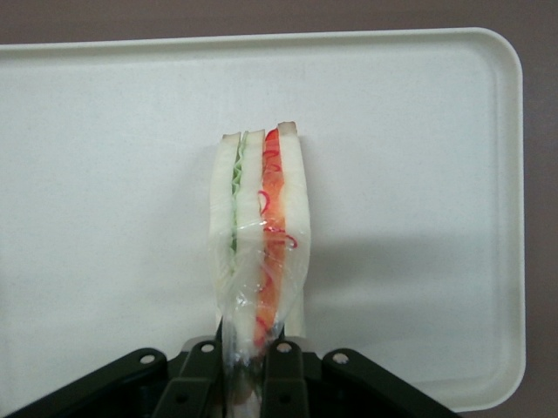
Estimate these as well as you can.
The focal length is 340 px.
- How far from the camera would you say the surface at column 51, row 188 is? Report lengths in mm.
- Estimated at 222 mm.
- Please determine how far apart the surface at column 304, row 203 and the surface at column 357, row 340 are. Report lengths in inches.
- They're about 5.4 in apart.
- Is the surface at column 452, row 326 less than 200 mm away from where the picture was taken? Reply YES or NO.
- NO
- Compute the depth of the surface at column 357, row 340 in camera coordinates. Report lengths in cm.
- Depth: 23.9 cm.
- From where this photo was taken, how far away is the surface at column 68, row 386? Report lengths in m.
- About 0.096 m.
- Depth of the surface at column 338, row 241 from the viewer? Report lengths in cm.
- 23.4 cm from the camera.
